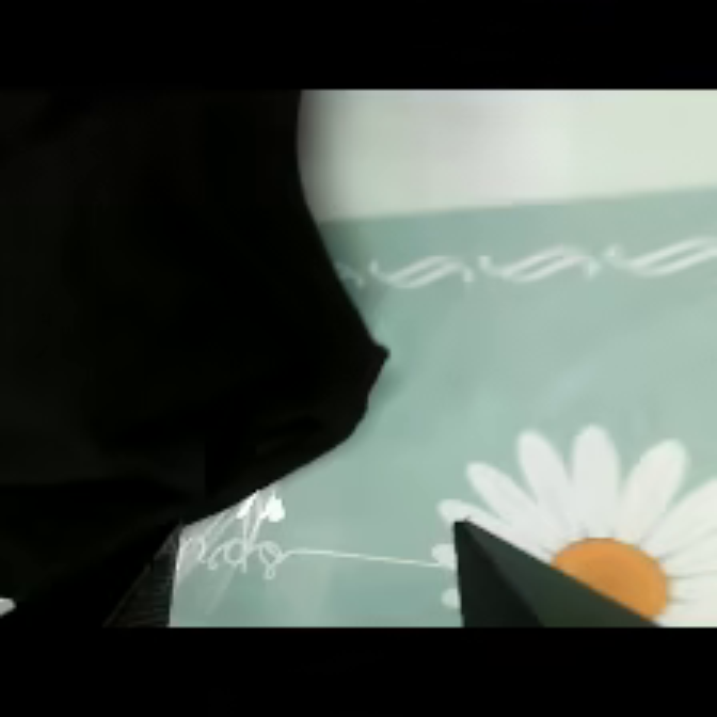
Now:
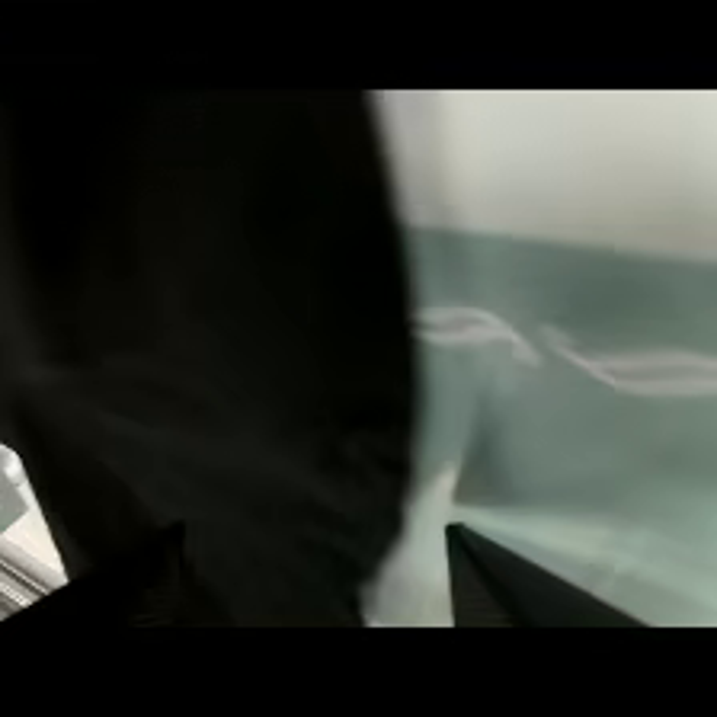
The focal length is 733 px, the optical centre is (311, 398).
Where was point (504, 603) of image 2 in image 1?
on the gripper
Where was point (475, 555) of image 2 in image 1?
on the gripper
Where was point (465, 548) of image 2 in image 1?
on the gripper
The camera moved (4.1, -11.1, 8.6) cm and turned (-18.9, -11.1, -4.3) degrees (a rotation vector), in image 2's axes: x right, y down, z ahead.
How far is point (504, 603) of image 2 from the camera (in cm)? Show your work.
Match in image 1: it moves with the camera, so can't triangulate
Depth by eye ≈ 15.4 cm
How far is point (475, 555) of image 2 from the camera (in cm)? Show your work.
Match in image 1: it moves with the camera, so can't triangulate
Depth by eye ≈ 17.1 cm
